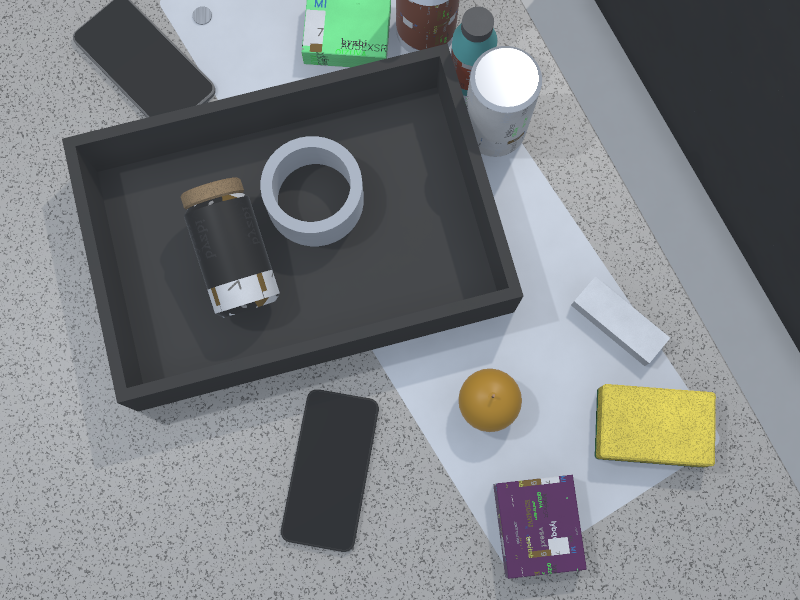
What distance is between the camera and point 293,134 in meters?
1.027

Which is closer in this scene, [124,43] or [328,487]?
[328,487]

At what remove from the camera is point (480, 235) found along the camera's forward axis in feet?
3.296

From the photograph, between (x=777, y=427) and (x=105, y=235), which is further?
(x=777, y=427)

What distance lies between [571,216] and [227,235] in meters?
0.346

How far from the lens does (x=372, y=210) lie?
1.010m

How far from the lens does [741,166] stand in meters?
1.551

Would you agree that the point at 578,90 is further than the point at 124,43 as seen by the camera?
Yes

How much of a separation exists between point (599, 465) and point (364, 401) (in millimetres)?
234

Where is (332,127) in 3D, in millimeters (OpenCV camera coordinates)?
(-69, -177, 1029)

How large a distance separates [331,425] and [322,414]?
0.045 feet

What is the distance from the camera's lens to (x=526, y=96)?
2.982 ft

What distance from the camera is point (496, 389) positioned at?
3.019 feet

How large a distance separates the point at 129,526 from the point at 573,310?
47.6 centimetres

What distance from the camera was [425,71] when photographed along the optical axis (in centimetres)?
99.3

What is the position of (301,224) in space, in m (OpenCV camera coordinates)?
(-0.094, -0.072, 0.956)

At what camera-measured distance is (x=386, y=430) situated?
966mm
